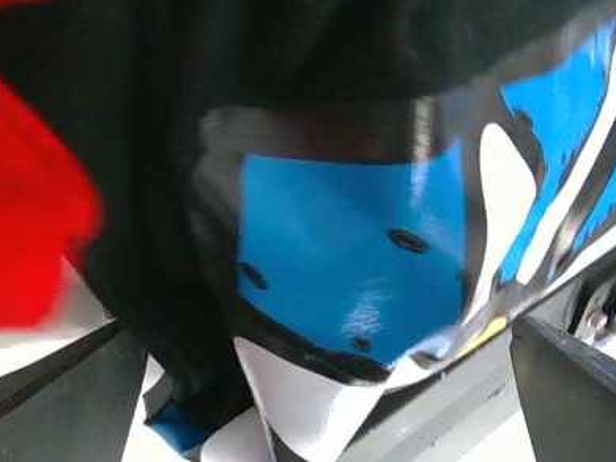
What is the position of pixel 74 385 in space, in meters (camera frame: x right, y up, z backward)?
(-0.041, -0.027, -0.110)

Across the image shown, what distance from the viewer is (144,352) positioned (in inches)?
5.83

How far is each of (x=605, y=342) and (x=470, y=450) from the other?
15.1cm

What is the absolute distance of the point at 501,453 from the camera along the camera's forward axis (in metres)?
0.479

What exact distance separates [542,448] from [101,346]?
0.092 metres

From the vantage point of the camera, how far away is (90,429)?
116mm

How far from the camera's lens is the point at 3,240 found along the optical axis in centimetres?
7.4

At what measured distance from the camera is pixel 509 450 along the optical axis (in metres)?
0.489

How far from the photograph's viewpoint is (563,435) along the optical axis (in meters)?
0.114

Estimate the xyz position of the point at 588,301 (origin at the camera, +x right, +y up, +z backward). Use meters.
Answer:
(0.169, -0.043, -0.371)

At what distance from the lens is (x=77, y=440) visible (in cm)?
11.1

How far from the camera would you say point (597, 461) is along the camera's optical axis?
0.098 m

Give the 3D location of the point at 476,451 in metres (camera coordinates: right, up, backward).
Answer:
(0.116, -0.153, -0.422)

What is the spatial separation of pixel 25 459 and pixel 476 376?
276 mm

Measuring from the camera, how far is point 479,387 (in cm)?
34.4
